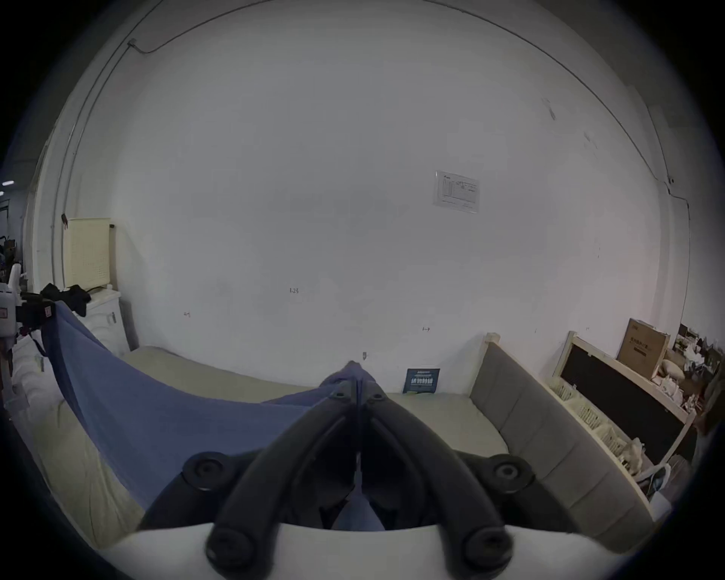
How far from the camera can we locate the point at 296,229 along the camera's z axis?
0.841 m

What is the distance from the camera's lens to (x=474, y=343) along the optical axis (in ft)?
3.209

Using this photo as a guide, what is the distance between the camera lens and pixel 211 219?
0.812 metres

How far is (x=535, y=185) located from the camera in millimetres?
809

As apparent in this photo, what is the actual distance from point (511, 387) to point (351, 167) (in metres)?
1.101

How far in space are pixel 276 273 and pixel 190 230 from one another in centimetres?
53.7

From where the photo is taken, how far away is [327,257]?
0.871 m

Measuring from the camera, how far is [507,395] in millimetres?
669

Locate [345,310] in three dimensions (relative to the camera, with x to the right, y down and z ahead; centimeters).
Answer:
(-7.5, 8.5, 91.9)

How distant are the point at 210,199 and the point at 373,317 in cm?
95.7

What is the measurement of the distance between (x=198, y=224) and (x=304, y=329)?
29.08 inches

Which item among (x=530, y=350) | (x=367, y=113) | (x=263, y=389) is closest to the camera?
(x=367, y=113)

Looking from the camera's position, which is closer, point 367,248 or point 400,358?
point 367,248

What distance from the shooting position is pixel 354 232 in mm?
853

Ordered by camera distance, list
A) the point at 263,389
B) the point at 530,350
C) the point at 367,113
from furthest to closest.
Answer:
the point at 530,350, the point at 263,389, the point at 367,113

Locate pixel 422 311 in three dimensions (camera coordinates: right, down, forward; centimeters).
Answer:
(26.8, 9.5, 93.3)

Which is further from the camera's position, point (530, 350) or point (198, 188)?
point (530, 350)

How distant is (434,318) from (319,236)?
62.0 centimetres

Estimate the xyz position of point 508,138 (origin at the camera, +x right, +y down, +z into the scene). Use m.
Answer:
(0.755, -0.785, 0.753)

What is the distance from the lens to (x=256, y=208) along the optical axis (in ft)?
2.673

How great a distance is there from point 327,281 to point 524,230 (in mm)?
1005

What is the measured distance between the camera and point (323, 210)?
2.723ft
